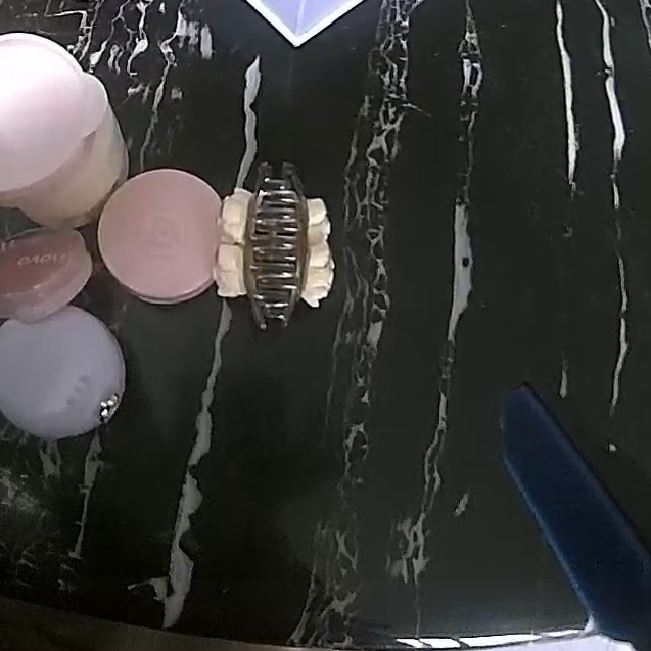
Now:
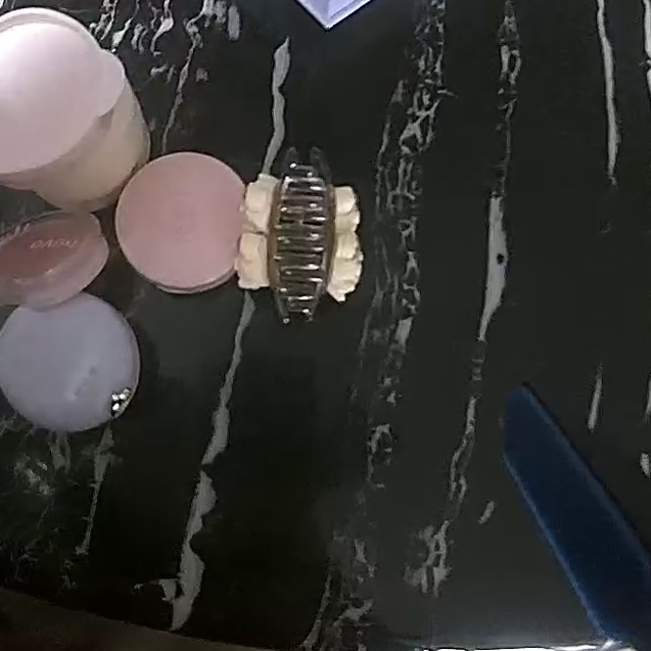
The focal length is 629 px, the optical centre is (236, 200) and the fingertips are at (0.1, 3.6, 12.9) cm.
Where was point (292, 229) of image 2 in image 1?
[267, 240]
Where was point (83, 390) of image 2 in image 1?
[74, 398]
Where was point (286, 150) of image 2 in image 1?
[259, 165]
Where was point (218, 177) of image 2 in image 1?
[196, 192]
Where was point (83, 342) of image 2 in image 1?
[71, 353]
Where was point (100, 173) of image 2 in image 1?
[83, 190]
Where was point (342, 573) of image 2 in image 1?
[326, 566]
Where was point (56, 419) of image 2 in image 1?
[47, 427]
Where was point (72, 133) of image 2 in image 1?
[58, 153]
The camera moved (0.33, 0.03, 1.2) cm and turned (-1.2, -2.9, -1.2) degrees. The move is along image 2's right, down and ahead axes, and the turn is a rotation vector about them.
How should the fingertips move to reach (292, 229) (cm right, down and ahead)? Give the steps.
Match in image 1: (267, 240)
Lens distortion: small
Corrected for the turn = (267, 240) rotated by (1.2, 2.9, 1.2) degrees = (298, 228)
Shift in x = 298 − 292 = 6 px, too small to triangulate
Estimated depth ≈ 20.8 cm
Right of the camera = (x − centre x) × depth ÷ focal length = (292 − 236) × 20.8 ÷ 629 = 1.9 cm
Down from the camera = (y − centre y) × depth ÷ focal length = (229 − 200) × 20.8 ÷ 629 = 1.0 cm
From the fingertips = (right, down, depth) − fingertips = (1.9, 1.0, 20.8) − (0.1, 3.6, 12.9) = (1.8, -2.6, 7.9) cm
Between the fingers? no
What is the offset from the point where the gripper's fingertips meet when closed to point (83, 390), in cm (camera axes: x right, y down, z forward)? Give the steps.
Match in image 1: (74, 398)
Lens distortion: too large to triangulate
Estimated depth ≈ 19.7 cm
Right of the camera ≈ -5.1 cm
Down from the camera ≈ 6.3 cm
From the fingertips = (right, down, depth) − fingertips = (-5.1, 6.3, 19.7) − (0.1, 3.6, 12.9) = (-5.2, 2.7, 6.8) cm
Between the fingers? no
